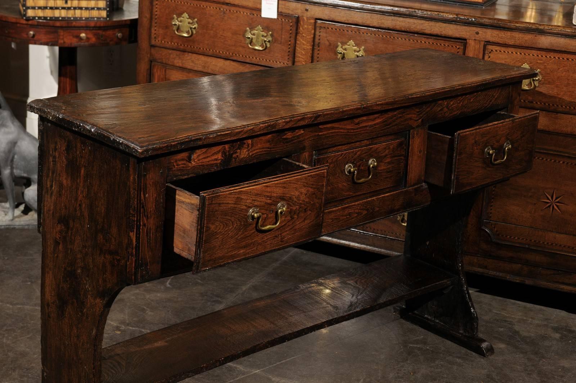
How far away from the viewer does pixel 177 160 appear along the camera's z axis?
1.67 m

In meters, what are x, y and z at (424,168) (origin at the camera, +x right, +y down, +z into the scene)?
(0.43, -0.07, 2.36)

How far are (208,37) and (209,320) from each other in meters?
1.62

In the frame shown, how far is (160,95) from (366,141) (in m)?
0.59

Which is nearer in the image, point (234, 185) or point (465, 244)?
point (234, 185)

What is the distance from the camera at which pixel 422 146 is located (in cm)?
231

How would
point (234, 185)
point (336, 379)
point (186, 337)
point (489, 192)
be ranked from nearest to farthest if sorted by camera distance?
point (234, 185), point (186, 337), point (336, 379), point (489, 192)

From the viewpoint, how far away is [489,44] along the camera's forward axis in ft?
9.75

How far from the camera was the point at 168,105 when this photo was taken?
74.8 inches

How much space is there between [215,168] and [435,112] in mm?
861

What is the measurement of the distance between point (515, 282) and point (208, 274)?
1369 mm

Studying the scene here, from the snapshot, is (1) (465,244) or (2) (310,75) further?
(1) (465,244)

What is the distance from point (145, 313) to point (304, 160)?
4.25 feet

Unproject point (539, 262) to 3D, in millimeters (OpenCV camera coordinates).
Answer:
(1059, 299, 3166)

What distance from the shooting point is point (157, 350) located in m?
2.13

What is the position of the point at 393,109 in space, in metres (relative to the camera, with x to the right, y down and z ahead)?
(0.31, -0.24, 2.18)

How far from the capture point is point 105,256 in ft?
5.71

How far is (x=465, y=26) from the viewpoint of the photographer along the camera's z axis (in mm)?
2977

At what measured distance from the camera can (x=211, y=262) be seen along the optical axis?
1694 mm

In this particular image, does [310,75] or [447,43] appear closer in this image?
[310,75]

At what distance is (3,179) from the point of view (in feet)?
12.1

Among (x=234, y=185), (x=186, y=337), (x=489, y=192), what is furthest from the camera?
(x=489, y=192)

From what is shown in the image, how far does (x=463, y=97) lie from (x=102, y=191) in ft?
4.06
